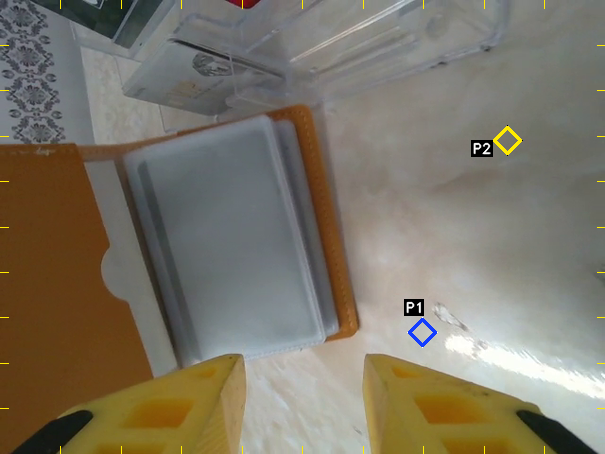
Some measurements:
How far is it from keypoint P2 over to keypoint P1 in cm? 7.3 centimetres.
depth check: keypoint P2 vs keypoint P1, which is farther Keypoint P1.
